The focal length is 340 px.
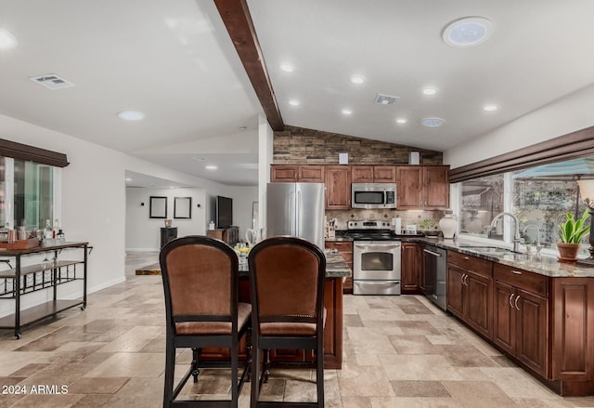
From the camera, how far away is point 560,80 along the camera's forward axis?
2795 millimetres

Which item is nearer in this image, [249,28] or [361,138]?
[249,28]

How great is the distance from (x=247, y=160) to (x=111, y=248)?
292cm

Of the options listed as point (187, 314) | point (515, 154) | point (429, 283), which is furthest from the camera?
point (429, 283)

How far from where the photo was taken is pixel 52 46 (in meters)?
2.71

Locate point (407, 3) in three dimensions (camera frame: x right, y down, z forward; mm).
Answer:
(703, -1271, 2152)

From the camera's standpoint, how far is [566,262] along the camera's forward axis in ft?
9.18

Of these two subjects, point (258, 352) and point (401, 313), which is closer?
point (258, 352)

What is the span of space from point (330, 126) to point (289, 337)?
414 centimetres

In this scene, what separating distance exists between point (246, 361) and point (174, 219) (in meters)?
8.88

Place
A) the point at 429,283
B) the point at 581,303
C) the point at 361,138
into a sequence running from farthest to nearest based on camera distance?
the point at 361,138
the point at 429,283
the point at 581,303

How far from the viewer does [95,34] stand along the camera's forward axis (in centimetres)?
264

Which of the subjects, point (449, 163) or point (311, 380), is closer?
point (311, 380)

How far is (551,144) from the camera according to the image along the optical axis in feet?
10.5

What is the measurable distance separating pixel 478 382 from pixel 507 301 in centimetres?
74

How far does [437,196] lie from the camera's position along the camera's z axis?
5.73 m

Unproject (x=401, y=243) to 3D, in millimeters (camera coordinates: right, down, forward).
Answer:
(1624, 606, 5281)

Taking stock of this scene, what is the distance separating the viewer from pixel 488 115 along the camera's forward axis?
12.8ft

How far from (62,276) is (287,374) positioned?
382cm

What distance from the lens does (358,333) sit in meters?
3.55

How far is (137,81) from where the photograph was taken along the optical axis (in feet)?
11.5

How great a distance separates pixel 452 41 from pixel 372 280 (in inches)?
143

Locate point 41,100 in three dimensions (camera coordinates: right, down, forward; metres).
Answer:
(-2.72, -1.10, 3.61)
